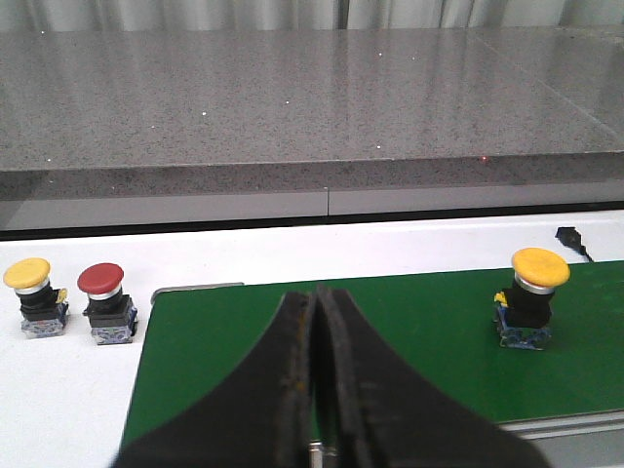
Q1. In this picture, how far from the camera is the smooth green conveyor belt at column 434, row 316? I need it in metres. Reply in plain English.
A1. Estimated at 0.399m.

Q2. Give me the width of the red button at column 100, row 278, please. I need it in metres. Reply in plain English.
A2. Best guess: 0.037m.

